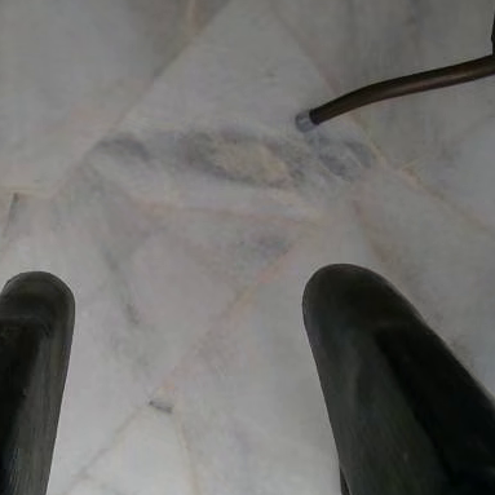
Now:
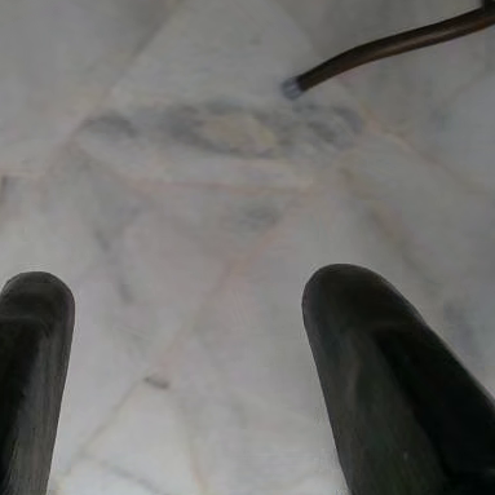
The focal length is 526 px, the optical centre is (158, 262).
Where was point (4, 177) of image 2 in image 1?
[16, 195]
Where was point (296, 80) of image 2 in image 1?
[309, 114]
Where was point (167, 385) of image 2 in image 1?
[171, 409]
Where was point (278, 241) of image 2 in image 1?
[287, 270]
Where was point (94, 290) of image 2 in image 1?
[102, 310]
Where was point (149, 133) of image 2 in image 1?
[162, 158]
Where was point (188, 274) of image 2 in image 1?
[196, 299]
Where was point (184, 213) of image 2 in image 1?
[194, 239]
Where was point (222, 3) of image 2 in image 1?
[239, 35]
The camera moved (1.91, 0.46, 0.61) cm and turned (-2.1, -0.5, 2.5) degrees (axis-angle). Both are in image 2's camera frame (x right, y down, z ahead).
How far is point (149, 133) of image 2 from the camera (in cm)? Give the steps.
Match in image 1: (162, 158)
Lens distortion: small
Without the rotation = (162, 158) rotated by (2.1, 0.5, -2.5) degrees = (162, 138)
Parallax in x = 162 - 149 = 13 px
Pixels from centre = 162 - 158 = 4 px
Depth = (focal length * move right - pixels from centre * move ahead) / parallax = (526 * 1.91 - 4 * 0.61) / 13 = (1004.66 - 2.44) / 13 = 1002.22 / 13 = 77.1 cm
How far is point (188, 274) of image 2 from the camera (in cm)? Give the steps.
Match in image 1: (196, 299)
Lens distortion: small
Without the rotation = (196, 299) rotated by (2.1, 0.5, -2.5) degrees = (202, 278)
Parallax in x = 202 - 188 = 14 px
Pixels from centre = 202 - 158 = 44 px
Depth = (focal length * move right - pixels from centre * move ahead) / parallax = (526 * 1.91 - 44 * 0.61) / 14 = (1004.66 - 26.84) / 14 = 977.82 / 14 = 69.8 cm
